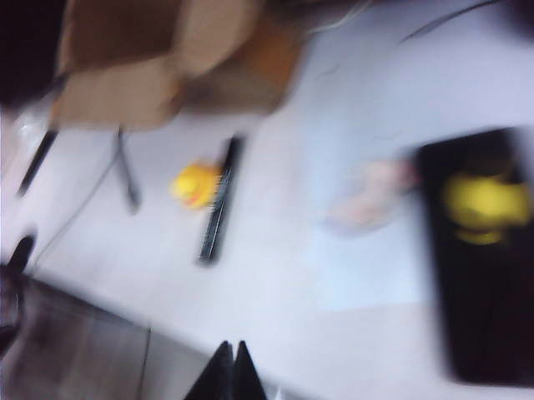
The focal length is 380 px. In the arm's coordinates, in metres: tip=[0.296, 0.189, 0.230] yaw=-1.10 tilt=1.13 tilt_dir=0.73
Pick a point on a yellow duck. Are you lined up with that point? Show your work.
Yellow duck: at (485, 204)
Spot straight below the gripper: (406, 390)
Gap right in the image: about 0.069 m
Gap up in the image: about 0.089 m
Image right, in the arm's axes = (cos(yaw), sin(yaw)) = (cos(-1.10), sin(-1.10)) = (0.454, -0.891)
Image up, in the arm's axes = (-sin(yaw), cos(yaw)) = (0.891, 0.454)
Move = gap right * image right + gap up * image up = 0.069 * (0.454, -0.891) + 0.089 * (0.891, 0.454) = (0.111, -0.021) m
New position = tip + move = (0.296, 0.189) + (0.111, -0.021) = (0.407, 0.168) m
Length of the move = sqrt(0.111^2 + (-0.021)^2) = 0.113 m
Lined up (within 0.02 m)? 0.113 >= 0.02, so no
